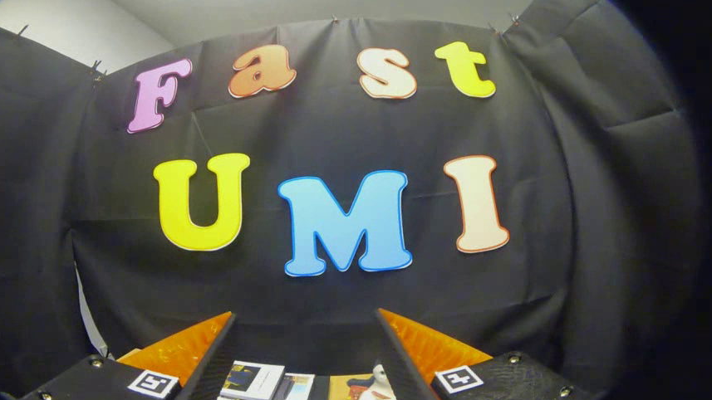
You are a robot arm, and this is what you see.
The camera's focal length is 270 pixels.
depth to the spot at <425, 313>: 71.8 cm
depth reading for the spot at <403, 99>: 81.1 cm
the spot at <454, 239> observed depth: 74.9 cm
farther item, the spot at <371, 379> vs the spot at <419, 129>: The spot at <419, 129>
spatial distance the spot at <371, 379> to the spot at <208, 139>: 91.7 cm
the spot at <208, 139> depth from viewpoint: 77.4 cm
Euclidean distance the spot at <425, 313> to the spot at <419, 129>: 61.9 cm
